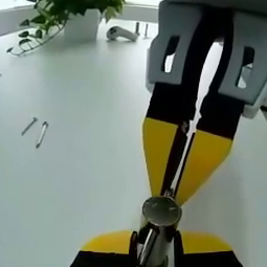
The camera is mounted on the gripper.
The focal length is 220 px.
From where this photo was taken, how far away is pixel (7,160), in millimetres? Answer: 213 mm
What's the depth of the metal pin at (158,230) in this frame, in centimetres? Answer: 10 cm
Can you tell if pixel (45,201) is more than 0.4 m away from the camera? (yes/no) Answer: No
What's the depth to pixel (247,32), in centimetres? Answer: 11 cm
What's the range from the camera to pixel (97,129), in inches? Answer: 11 in
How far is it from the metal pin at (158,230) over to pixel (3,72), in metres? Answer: 0.52 m
